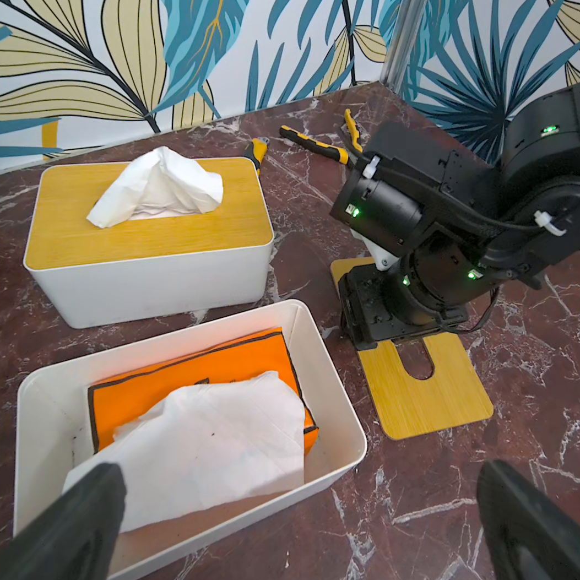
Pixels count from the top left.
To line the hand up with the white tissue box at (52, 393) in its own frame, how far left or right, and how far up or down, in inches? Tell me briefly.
It's 6.9 inches left and 4.2 inches down.
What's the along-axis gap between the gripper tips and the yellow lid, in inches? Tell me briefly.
Roughly 9.1 inches.
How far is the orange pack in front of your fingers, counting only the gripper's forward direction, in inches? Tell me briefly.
5.5 inches from the fingertips.
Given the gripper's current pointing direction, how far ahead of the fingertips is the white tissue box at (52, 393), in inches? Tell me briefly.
Close to 5.3 inches.
